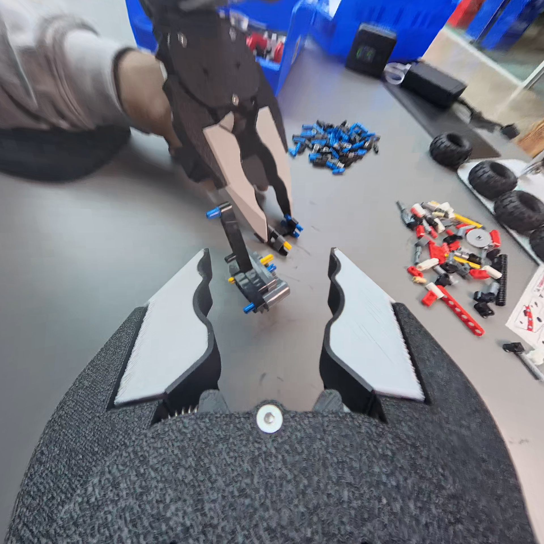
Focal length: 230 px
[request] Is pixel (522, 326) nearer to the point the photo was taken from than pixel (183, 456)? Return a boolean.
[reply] false
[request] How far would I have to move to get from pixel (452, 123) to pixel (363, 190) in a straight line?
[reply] 29.8 centimetres
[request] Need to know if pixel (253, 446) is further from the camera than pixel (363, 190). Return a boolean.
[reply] false
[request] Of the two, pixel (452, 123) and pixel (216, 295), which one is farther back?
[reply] pixel (452, 123)
